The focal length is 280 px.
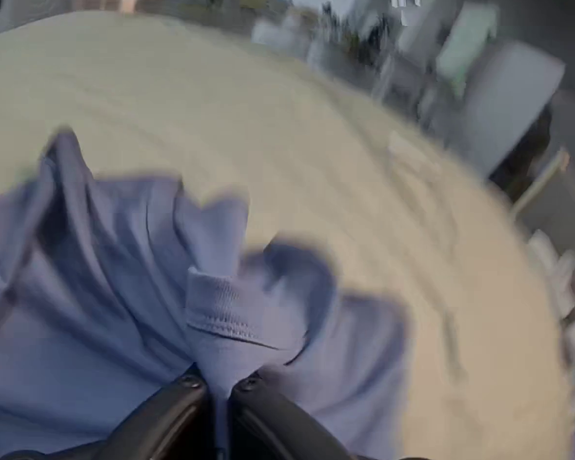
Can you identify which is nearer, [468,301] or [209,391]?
[209,391]

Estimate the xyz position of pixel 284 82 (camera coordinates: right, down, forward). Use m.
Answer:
(0.004, -0.240, 0.414)

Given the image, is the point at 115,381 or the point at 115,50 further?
the point at 115,50

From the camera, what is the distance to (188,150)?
0.703ft

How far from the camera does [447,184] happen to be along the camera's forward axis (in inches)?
18.63

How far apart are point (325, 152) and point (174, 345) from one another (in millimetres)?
262

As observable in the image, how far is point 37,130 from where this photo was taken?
159mm

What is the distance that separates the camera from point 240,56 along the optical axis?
1.423ft

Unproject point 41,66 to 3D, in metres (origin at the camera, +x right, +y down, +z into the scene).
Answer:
(-0.303, -0.226, 0.218)

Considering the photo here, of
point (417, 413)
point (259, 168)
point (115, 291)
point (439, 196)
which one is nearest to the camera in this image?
point (115, 291)

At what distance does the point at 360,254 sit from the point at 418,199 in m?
0.181

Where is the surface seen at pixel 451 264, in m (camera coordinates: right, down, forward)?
(0.199, 0.037, 0.300)

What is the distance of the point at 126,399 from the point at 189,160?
0.176 m

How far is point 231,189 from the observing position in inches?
8.12

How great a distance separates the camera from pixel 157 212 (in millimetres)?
128

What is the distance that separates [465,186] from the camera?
542 mm

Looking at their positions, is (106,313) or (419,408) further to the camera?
(419,408)

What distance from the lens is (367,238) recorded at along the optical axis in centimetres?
24.5

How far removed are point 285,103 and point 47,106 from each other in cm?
28.8

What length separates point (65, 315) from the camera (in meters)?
0.090

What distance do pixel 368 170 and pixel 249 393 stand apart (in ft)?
0.984

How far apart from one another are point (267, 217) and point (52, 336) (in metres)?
0.158

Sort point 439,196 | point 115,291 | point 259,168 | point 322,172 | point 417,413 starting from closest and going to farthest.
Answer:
point 115,291
point 417,413
point 259,168
point 322,172
point 439,196
